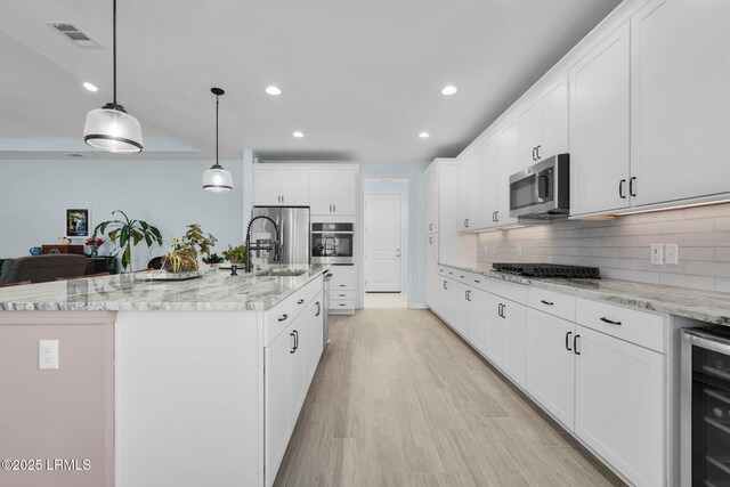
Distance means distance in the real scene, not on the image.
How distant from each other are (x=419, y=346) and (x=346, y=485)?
2.16m

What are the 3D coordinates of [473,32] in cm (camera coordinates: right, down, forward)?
(79, -153, 229)

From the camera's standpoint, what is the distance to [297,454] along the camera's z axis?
5.58 feet

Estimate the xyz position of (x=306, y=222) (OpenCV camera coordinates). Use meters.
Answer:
(-0.94, -0.33, 5.05)

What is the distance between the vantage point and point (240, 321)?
123 centimetres

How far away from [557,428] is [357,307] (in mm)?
3916

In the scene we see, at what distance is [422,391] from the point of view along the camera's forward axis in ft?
8.00

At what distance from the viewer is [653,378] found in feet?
4.08

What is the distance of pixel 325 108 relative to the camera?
3.62m

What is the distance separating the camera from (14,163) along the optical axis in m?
5.90

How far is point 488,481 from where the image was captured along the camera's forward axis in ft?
4.96

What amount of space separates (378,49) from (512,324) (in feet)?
7.83

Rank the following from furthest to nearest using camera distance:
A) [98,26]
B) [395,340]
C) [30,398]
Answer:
1. [395,340]
2. [98,26]
3. [30,398]

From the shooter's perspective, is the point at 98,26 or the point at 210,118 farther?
the point at 210,118

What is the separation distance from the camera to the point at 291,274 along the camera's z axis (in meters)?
2.64

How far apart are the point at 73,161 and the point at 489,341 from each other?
773 centimetres

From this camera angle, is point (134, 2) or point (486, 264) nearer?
point (134, 2)

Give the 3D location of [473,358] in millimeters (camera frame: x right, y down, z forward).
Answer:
(1088, 1150, 3150)

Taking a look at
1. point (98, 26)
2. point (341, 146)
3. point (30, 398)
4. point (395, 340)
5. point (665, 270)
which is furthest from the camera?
point (341, 146)

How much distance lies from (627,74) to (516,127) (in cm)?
121

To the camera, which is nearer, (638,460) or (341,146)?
(638,460)

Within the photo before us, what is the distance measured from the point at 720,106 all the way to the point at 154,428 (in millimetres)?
2560

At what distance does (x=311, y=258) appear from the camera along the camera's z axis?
5168 millimetres
